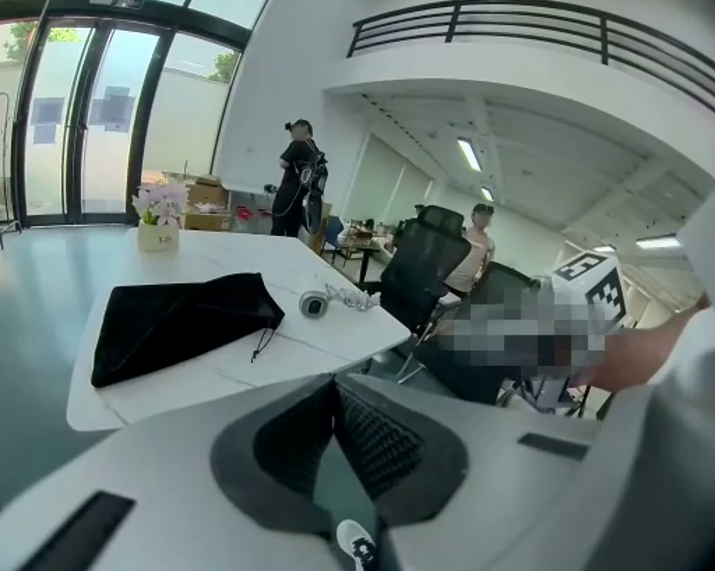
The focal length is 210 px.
**Question:** Point to any bag, then give the depth in metres.
**Answer:** 180,313, 0.27 metres

